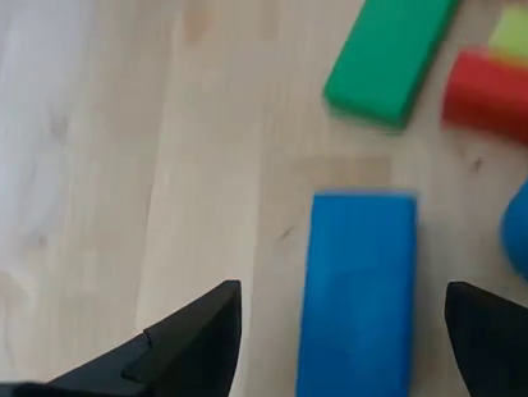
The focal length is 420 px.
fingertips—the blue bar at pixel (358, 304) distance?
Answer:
0.6 centimetres
